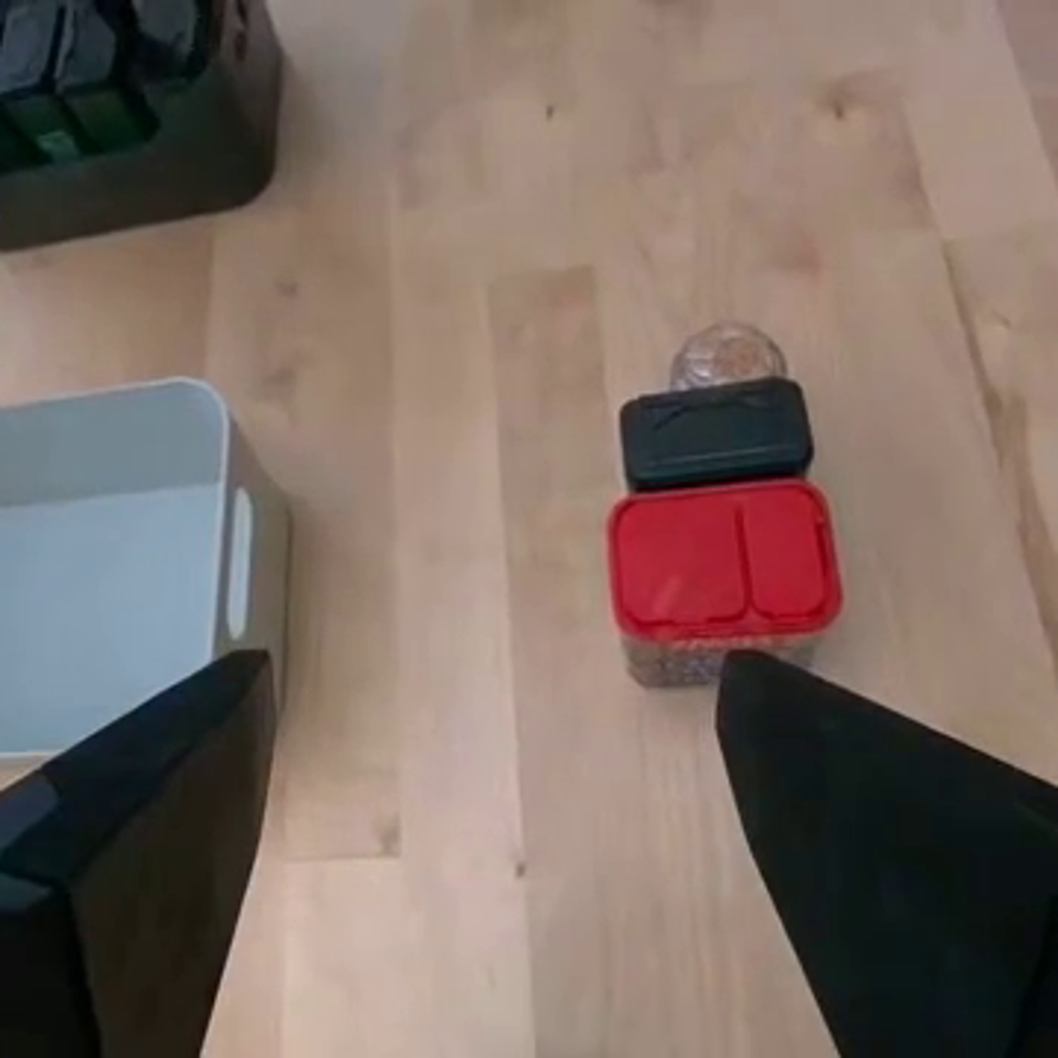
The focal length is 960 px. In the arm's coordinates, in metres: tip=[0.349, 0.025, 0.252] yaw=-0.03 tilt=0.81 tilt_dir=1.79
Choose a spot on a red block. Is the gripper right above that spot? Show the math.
Red block: at (727, 565)
Going straight down, the gripper lands at: (623, 881)
Offset right in the image ≈ 0.043 m
Offset up in the image ≈ 0.081 m
Image right, in the arm's axes = (cos(yaw), sin(yaw)) = (cos(-0.03), sin(-0.03)) = (1.000, -0.030)
Image up, in the arm's axes = (-sin(yaw), cos(yaw)) = (0.030, 1.000)
Move = offset right × image right + offset up × image up = 0.043 × (1.000, -0.030) + 0.081 × (0.030, 1.000) = (0.045, 0.080) m
Target = tip + move = (0.349, 0.025) + (0.045, 0.080) = (0.394, 0.105) m
Length of the move = √(0.045² + 0.080²) = 0.092 m
Lined up (within 0.02 m)? 0.092 ≥ 0.02, so no
